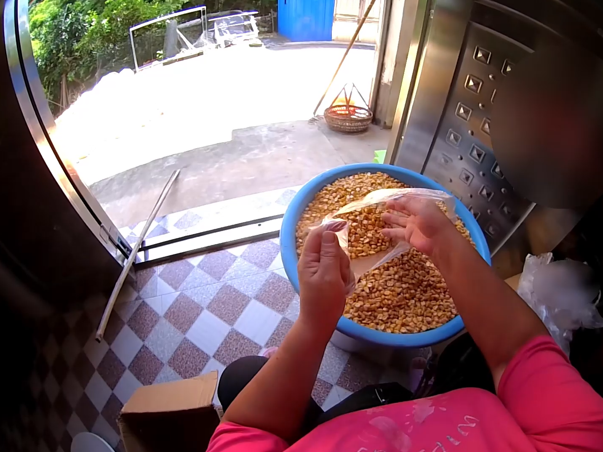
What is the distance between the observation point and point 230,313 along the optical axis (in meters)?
0.905

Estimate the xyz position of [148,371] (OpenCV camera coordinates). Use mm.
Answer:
(-577, 521, 718)

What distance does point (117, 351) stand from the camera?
29.46 inches

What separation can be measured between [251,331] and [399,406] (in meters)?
0.691

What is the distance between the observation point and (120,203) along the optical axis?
5.407 ft

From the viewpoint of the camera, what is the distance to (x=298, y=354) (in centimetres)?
28.6

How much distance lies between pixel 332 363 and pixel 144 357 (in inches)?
28.06

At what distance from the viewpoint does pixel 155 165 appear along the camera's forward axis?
1937 millimetres

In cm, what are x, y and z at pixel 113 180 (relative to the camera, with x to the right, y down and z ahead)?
(-168.6, -42.9, 184.6)

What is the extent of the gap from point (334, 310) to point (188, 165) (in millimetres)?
1898

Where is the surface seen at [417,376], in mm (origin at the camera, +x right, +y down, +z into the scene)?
(397, 519, 720)

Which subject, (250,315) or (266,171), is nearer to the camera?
(250,315)

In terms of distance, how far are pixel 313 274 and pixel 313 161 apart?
162.4 centimetres

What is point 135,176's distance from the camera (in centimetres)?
182.0

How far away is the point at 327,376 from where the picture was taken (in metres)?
0.765

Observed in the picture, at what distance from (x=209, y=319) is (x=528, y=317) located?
945 mm

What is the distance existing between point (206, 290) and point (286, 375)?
770 mm

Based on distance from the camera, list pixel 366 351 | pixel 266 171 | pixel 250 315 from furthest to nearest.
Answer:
pixel 266 171 > pixel 250 315 > pixel 366 351

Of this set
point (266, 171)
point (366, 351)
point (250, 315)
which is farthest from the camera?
point (266, 171)

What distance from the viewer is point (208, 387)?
527 mm

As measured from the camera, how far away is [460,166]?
0.706 metres

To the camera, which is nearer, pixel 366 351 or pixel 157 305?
pixel 366 351
